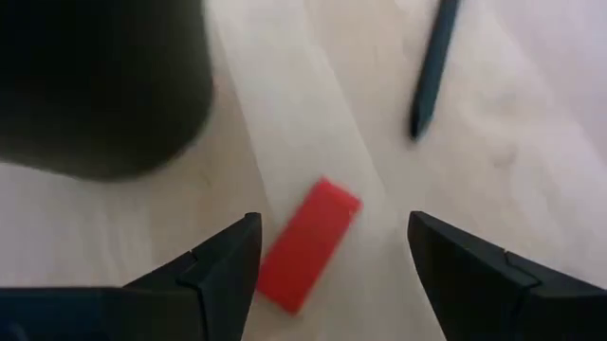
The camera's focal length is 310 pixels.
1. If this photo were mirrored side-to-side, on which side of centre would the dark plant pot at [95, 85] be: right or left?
Right.
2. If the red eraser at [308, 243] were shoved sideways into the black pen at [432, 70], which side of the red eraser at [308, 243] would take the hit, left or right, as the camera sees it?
Right.
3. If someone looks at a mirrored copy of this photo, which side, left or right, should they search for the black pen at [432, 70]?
Left.
